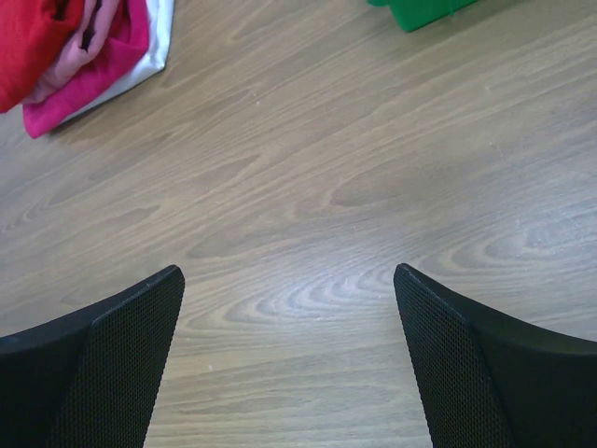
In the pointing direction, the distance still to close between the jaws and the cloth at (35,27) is 0.288 m.
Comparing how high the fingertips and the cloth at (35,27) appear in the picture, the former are lower.
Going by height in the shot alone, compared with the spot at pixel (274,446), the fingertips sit higher.
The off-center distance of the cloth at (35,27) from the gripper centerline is 0.244 m left.
